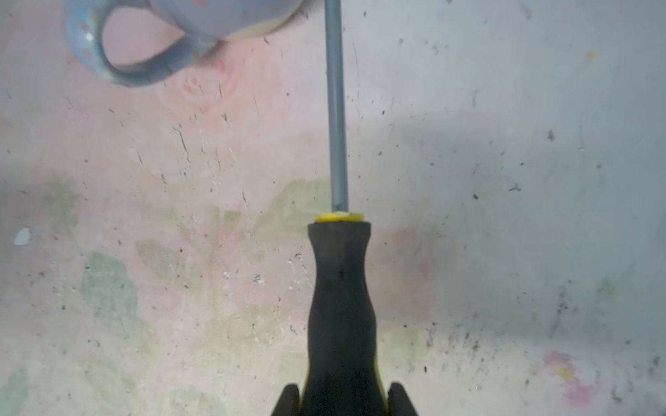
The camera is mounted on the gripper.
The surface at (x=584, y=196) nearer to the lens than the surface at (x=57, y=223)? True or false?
true

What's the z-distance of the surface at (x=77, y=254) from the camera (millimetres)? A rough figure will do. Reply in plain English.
Roughly 185 mm from the viewpoint.

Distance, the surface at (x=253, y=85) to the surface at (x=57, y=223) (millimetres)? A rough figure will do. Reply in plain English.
The distance is about 140 mm.

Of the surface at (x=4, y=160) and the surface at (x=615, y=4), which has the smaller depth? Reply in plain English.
Pretty sure it's the surface at (x=615, y=4).

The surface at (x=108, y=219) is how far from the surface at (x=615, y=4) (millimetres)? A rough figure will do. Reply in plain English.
About 300 mm, straight-line.

